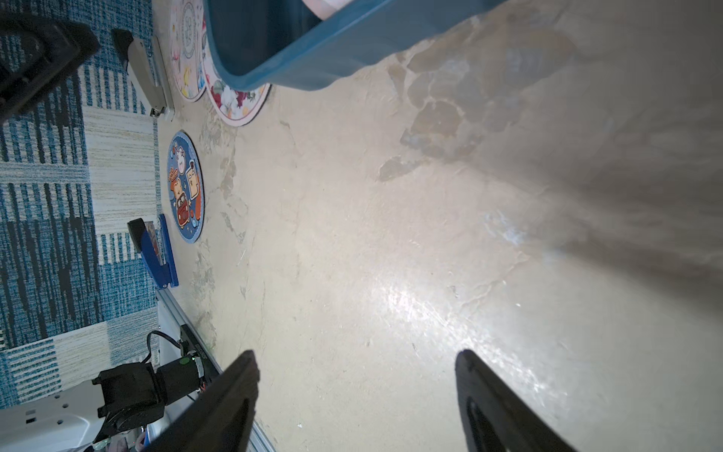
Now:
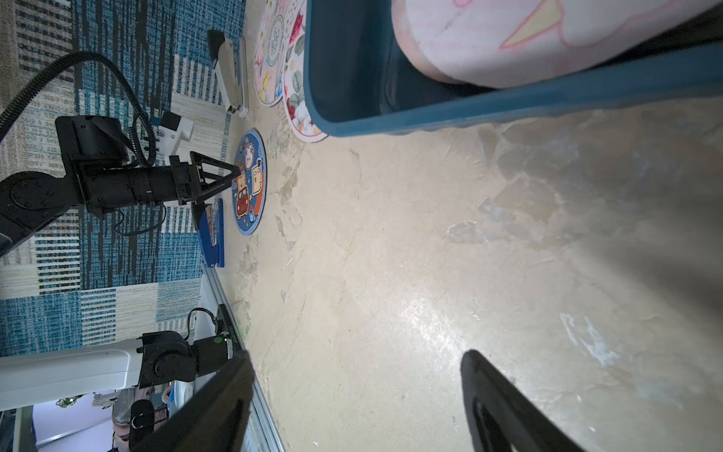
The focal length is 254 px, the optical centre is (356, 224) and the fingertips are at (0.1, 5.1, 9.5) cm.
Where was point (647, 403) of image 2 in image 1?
[552, 265]
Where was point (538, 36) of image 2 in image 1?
out of view
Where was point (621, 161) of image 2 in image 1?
[500, 63]
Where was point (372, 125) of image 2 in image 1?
[277, 62]
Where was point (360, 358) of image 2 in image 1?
[325, 324]
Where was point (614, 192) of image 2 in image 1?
[500, 92]
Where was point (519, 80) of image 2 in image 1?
out of view
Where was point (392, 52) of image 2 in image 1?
[301, 11]
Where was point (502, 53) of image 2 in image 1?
out of view
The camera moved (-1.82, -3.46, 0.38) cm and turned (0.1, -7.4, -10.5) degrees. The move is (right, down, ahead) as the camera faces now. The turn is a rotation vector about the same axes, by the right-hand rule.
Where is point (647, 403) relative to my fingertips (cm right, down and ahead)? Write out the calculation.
Match in image 1: (552, 265)
Lens distortion: small, but non-square pixels can throw off triangulation
Estimated depth ≈ 11.1 cm
Right of the camera ≈ 12.7 cm
Down from the camera ≈ 7.3 cm
Offset = (right, down, depth) - fingertips = (12.7, 7.3, 11.1) - (0.1, 5.1, 9.5) = (12.6, 2.2, 1.6) cm
If I closed now, would that point be between the fingertips? no
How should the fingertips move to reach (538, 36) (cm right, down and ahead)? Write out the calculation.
Match in image 1: out of view, so can't triangulate
Estimated depth ≈ 10.9 cm
Right of the camera ≈ 7.8 cm
Down from the camera ≈ -7.5 cm
Offset = (right, down, depth) - fingertips = (7.8, -7.5, 10.9) - (0.1, 5.1, 9.5) = (7.7, -12.6, 1.4) cm
If I closed now, would that point be between the fingertips? no
